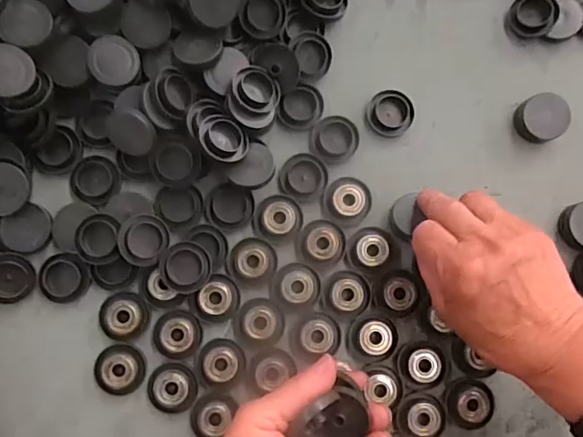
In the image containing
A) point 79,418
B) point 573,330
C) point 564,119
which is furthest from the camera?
point 564,119

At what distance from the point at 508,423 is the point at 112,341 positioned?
10.73 inches

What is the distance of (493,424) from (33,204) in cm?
34.1

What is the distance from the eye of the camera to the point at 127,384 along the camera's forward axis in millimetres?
325

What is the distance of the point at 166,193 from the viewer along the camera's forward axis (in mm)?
341

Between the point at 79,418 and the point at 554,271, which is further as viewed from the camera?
the point at 79,418

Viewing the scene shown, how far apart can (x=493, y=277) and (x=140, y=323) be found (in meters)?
0.218

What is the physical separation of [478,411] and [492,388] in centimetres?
1.9

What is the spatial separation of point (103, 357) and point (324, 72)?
0.806 ft

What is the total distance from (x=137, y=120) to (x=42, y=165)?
7.8 centimetres

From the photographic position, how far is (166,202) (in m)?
0.340

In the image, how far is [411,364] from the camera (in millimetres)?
339

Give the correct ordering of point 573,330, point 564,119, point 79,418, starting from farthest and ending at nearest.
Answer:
point 564,119
point 79,418
point 573,330

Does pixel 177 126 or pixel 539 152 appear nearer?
pixel 177 126

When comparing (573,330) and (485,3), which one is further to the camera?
(485,3)

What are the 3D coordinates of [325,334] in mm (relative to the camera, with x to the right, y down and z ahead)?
(22, 77, 334)

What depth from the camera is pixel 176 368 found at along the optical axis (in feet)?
1.086

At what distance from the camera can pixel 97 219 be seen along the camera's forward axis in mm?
325

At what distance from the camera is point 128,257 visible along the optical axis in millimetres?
322

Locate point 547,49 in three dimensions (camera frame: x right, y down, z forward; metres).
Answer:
(0.187, -0.124, 0.374)

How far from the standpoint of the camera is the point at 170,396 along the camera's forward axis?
324 mm

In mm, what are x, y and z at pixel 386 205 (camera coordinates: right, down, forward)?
(66, -9, 355)

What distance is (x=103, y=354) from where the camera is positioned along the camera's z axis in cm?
32.9
